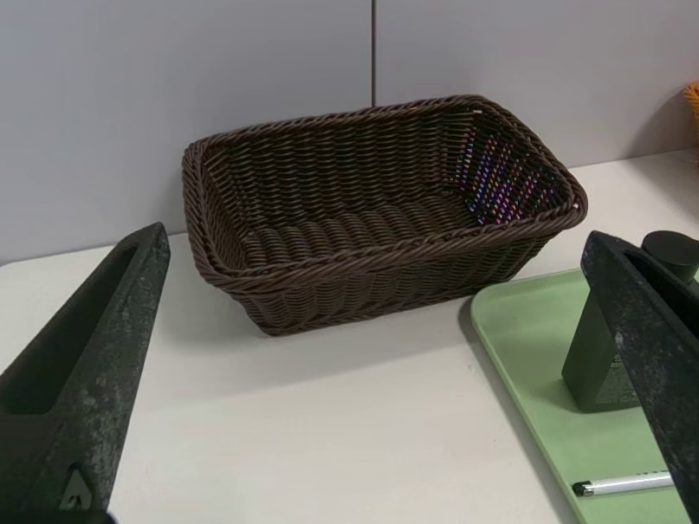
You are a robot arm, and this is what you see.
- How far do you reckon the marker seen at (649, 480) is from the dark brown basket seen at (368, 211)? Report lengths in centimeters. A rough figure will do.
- 33 cm
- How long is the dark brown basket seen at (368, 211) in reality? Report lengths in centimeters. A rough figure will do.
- 29 cm
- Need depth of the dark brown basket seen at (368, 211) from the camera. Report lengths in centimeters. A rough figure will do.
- 57 cm
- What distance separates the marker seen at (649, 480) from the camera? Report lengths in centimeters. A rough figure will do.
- 34 cm
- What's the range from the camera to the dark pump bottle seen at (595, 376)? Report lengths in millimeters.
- 362 mm
